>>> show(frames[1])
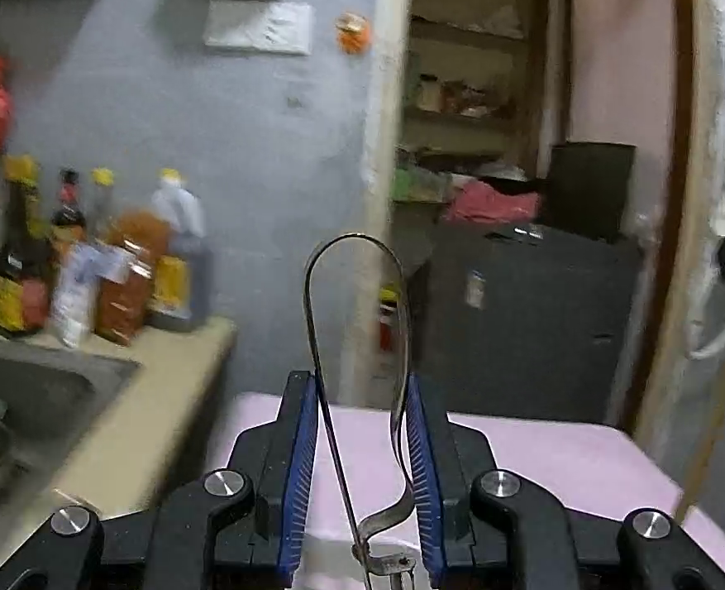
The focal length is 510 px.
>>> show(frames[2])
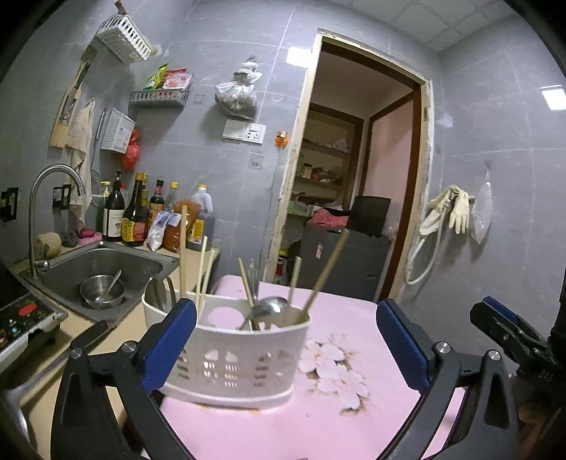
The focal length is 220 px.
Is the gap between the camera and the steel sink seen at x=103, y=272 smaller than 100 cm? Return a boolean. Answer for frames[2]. True
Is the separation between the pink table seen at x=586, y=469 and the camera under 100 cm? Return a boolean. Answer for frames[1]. True
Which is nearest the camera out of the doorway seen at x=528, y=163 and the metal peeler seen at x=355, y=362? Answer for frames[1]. The metal peeler.
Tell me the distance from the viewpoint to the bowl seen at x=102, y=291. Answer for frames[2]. 51.1 cm.
